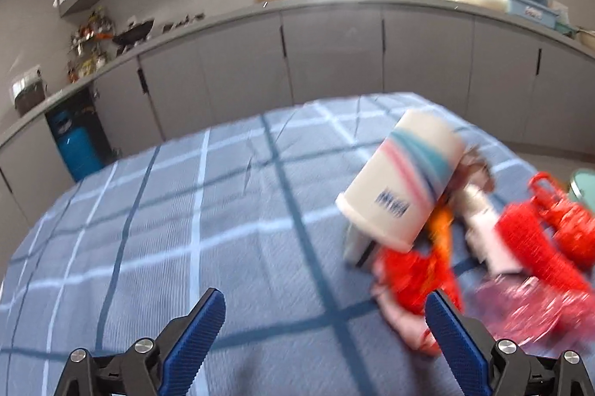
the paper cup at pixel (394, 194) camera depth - 15.7 cm
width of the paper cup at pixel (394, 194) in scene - 5.2 cm
